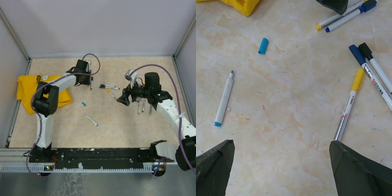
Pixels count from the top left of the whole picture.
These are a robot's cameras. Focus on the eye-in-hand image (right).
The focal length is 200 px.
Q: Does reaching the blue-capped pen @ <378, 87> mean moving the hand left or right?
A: Right for the blue-capped pen @ <378, 87>.
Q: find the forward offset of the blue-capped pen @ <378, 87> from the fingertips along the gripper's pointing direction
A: 16.3 centimeters.
